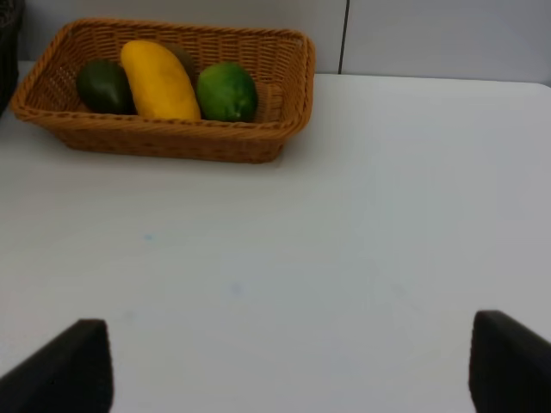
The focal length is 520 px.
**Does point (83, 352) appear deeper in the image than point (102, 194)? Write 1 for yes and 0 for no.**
0

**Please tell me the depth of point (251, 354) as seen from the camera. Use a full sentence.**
Point (251, 354) has a depth from the camera of 394 mm.

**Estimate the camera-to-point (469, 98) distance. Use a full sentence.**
Point (469, 98) has a depth from the camera of 628 mm.

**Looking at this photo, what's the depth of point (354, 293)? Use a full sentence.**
Point (354, 293) is at a depth of 434 mm.

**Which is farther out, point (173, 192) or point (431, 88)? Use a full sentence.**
From the camera's viewpoint, the farther of point (173, 192) and point (431, 88) is point (431, 88).

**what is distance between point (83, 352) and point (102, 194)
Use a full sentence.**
As the crow flies, point (83, 352) to point (102, 194) is 423 mm.

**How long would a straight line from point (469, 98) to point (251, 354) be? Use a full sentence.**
The distance from point (469, 98) to point (251, 354) is 421 mm.

